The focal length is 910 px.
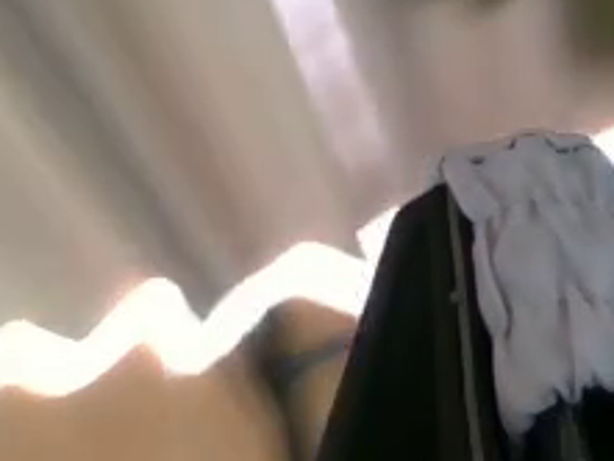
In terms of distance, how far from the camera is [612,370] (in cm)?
8.8

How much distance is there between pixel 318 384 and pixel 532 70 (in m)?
0.437

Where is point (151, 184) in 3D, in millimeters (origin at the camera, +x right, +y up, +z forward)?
(-158, 47, 960)

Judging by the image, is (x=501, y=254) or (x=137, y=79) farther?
(x=137, y=79)

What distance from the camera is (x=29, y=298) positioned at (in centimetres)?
105.9

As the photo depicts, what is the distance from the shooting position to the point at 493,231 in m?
0.108

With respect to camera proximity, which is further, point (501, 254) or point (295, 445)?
point (295, 445)

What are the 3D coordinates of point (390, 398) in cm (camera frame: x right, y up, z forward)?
(0.9, -1.7, 9.3)

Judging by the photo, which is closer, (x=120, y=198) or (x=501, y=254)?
(x=501, y=254)

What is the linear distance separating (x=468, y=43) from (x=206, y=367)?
523 millimetres

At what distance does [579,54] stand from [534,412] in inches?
34.38

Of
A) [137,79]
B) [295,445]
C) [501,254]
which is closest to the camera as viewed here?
[501,254]

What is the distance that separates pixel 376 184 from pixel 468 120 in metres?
0.119

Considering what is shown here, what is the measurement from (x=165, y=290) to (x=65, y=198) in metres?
0.156

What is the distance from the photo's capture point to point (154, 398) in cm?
114.7

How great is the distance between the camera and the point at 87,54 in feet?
2.702

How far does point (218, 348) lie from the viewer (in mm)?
1159

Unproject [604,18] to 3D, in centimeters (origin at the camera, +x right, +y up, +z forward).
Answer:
(22.1, 16.0, 66.5)

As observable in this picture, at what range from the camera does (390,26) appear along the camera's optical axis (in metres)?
0.815

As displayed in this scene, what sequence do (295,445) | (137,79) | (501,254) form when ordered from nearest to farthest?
(501,254) → (137,79) → (295,445)

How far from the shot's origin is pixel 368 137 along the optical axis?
3.012 ft

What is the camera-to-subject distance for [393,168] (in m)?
0.949

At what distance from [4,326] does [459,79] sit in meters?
0.610
